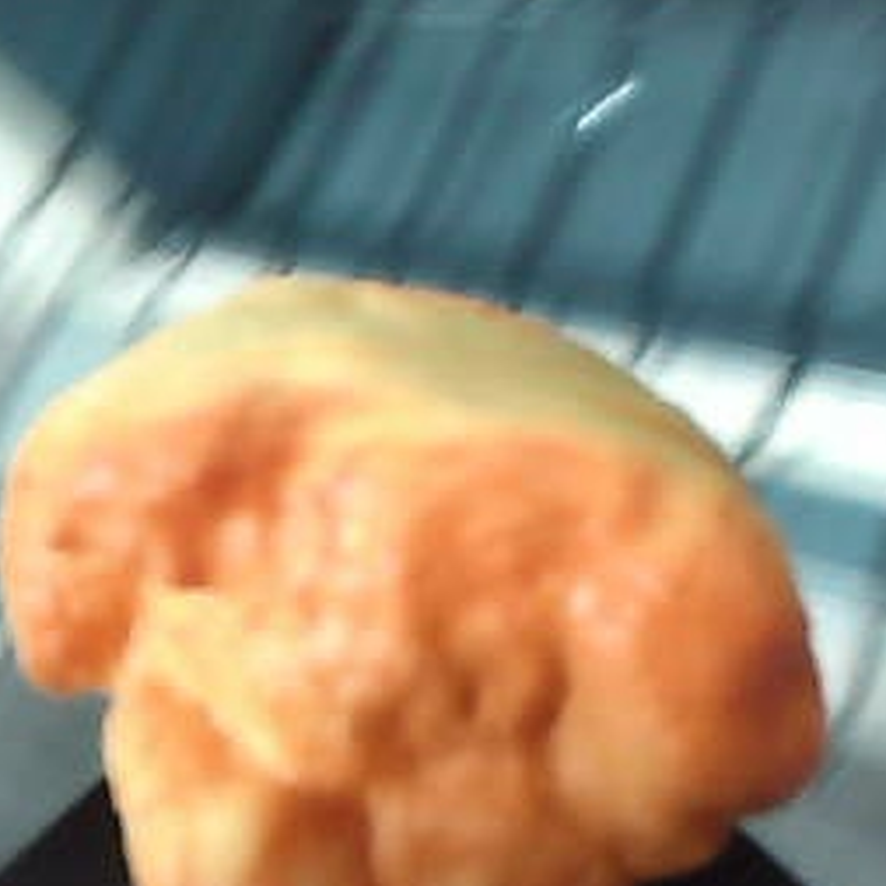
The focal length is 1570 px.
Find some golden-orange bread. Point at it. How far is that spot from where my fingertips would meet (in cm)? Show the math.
Where the fingertips would meet: at (394, 724), depth ≈ 12.3 cm
Golden-orange bread: at (428, 604), depth ≈ 8.0 cm
Ahead = object depth - fingertip depth = 8.0 - 12.3 = -4.3 cm
Right of the fingertips ≈ 0.1 cm
Down from the fingertips ≈ -1.7 cm
Straight-line distance = √(ahead² + right² + down²) = √((-4.3)² + 0.1² + (-1.7)²) = 4.6 cm
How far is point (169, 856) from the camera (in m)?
0.081
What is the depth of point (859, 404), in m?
0.273
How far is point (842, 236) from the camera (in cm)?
29.2
